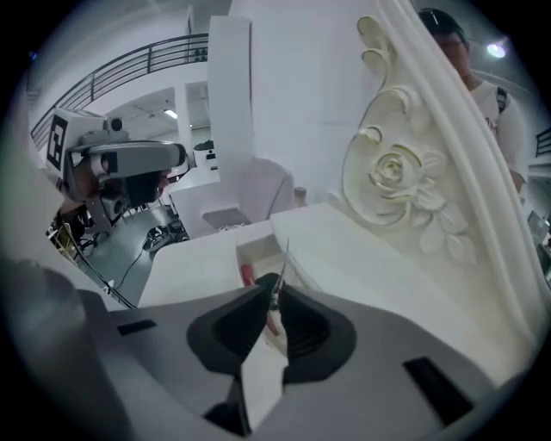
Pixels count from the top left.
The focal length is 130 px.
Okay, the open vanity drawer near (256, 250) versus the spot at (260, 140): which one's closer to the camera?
the open vanity drawer near (256, 250)

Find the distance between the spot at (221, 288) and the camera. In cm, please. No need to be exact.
about 20 cm

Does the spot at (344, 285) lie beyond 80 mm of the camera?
yes

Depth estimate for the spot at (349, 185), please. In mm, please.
about 191 mm

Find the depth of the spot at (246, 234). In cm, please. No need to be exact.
about 33 cm

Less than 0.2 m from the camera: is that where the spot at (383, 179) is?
yes

